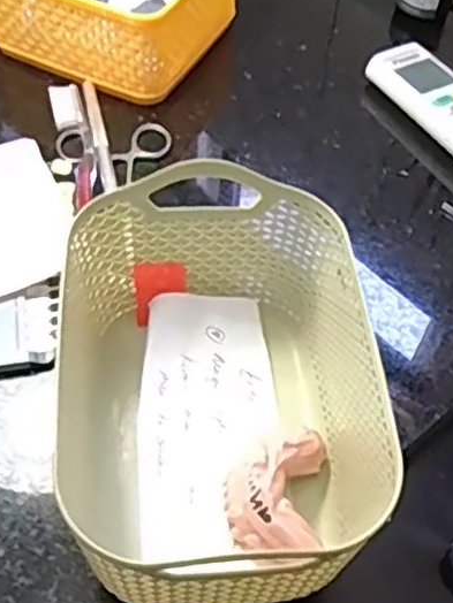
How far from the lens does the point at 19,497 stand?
333 mm

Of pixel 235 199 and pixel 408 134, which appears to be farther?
pixel 408 134

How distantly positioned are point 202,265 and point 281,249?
0.131 ft

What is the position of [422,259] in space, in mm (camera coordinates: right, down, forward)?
(111, -24, 430)

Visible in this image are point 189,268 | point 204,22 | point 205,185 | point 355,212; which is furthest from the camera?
point 204,22

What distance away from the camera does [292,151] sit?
479mm

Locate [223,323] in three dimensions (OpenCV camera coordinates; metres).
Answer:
(-0.002, 0.011, 0.374)

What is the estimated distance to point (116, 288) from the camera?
0.367m

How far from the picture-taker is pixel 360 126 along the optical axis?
0.498 metres

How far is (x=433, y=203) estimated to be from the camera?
0.456 meters

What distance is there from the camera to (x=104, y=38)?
46.5 centimetres

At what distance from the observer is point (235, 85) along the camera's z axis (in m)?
0.521

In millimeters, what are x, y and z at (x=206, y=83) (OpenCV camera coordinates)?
(-13, -148, 522)

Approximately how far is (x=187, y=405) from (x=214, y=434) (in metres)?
0.019

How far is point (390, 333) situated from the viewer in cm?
39.6

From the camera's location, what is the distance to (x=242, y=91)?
1.694 ft

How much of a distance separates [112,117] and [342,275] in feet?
0.727

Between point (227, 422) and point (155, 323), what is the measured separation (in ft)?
0.193

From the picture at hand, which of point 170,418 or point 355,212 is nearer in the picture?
point 170,418

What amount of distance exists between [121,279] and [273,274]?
74mm

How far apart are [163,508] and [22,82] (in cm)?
31.9

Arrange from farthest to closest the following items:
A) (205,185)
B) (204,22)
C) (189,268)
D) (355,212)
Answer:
(204,22) → (355,212) → (189,268) → (205,185)
